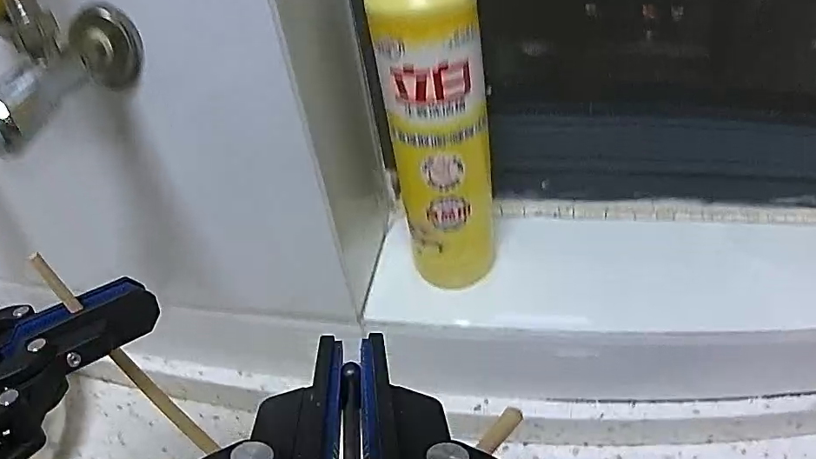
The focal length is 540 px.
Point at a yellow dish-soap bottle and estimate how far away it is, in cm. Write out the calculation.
Pixel: (439, 113)
Edge pixels: (383, 102), (485, 92)
Span in pixels = √((485 − 383)² + (102 − 92)²) = 102 px
True span ≈ 5.5 cm
Depth = focal length × true span / span in pixels = 540 × 5.5 / 102 = 29.1 cm
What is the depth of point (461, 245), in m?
0.340
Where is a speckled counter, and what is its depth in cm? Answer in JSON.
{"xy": [626, 452], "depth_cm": 36.5}
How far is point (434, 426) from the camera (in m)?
0.090
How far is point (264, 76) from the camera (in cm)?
25.3
